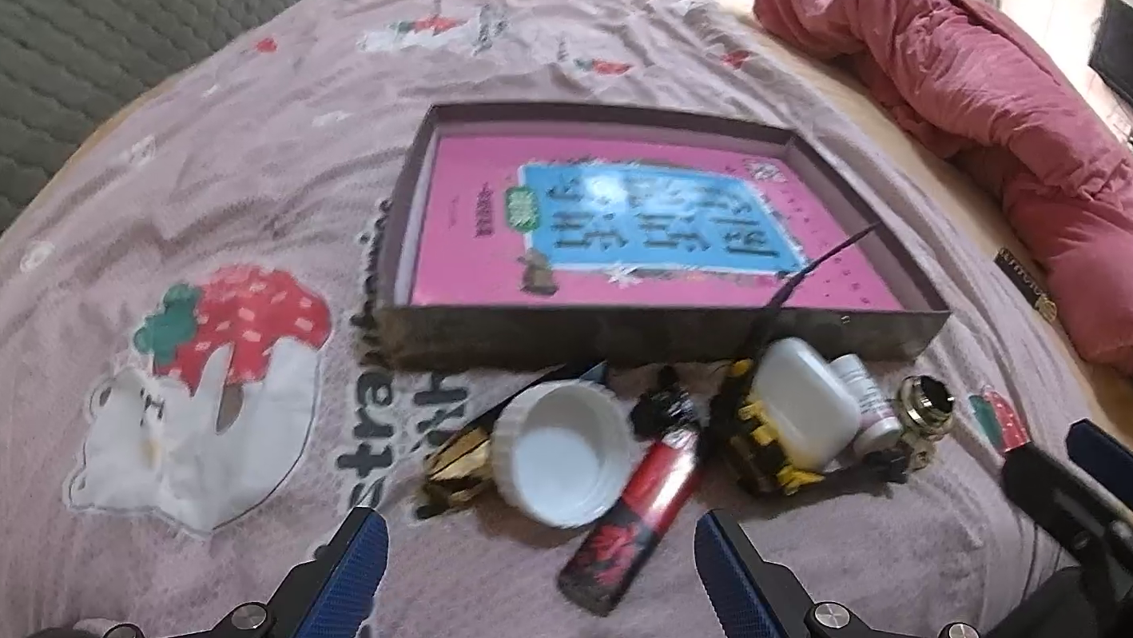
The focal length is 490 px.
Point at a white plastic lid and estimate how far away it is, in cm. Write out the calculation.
Location: (560, 440)
Opposite edges: (562, 381), (562, 528)
Apparent span = 528 − 381 = 147 px
Real span ≈ 5.1 cm
Depth = focal length × real span ÷ apparent span = 490 × 5.1 ÷ 147 = 17.0 cm
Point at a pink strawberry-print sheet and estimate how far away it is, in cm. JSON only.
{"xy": [263, 166], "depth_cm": 29.3}
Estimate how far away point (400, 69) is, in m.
0.429
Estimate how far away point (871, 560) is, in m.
0.167
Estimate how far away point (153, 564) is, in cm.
14.0
